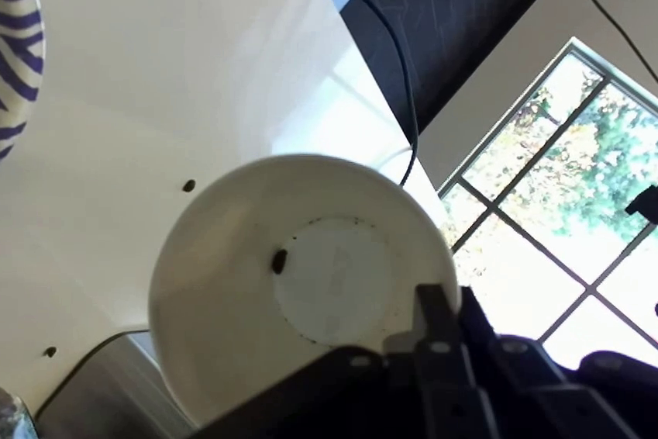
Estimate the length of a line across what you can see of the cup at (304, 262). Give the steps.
Actual size ≈ 9.3 cm
Opposite edges: (149, 324), (426, 214)
Size in the image = √((426 - 149)² + (324 - 214)²) = 298 px
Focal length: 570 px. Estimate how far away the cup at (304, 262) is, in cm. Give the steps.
Depth = focal length × actual size / size in the image = 570 × 9.3 / 298 = 17.8 cm
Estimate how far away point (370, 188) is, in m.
0.184
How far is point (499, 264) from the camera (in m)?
3.908
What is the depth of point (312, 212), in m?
0.199
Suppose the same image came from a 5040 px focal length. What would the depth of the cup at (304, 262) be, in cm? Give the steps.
Depth = focal length × actual size / size in the image = 5040 × 9.3 / 298 = 157.3 cm
